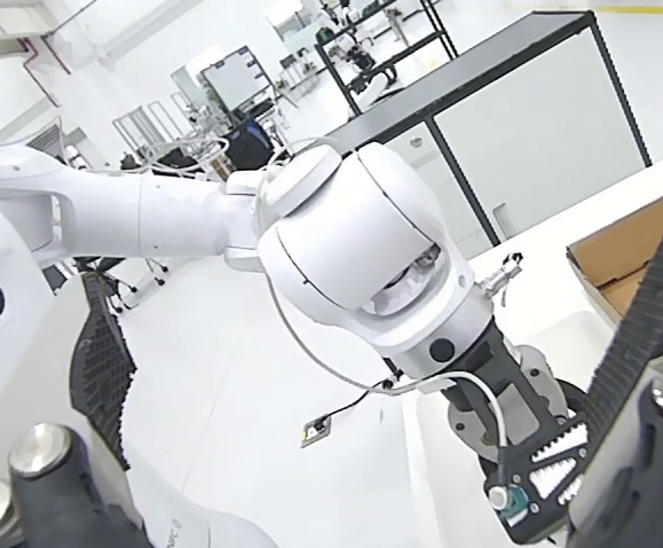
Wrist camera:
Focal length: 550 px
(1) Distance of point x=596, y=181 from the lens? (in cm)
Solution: About 109.8 centimetres
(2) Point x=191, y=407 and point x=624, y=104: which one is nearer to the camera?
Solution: Point x=624, y=104
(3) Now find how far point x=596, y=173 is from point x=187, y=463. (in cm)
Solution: About 202.9 centimetres
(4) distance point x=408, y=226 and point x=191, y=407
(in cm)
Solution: About 270.4 centimetres
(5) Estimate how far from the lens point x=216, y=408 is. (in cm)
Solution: About 266.3 centimetres
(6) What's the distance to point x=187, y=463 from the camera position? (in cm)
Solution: About 242.9 centimetres
